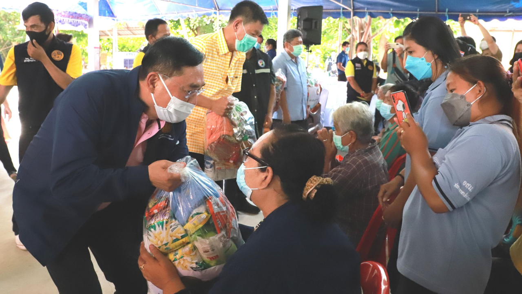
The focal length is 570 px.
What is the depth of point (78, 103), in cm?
163.9
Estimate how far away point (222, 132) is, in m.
2.674
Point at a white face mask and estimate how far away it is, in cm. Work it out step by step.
Position in the image: (173, 108)
Edges: (150, 93), (186, 117)
Span in the image = √((186 − 150)² + (117 − 93)²) = 43 px
Physical span ≈ 14.0 cm
Distance from the camera = focal length × physical span ÷ span in the image = 570 × 14.0 ÷ 43 = 185.6 cm
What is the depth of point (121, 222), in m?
1.950
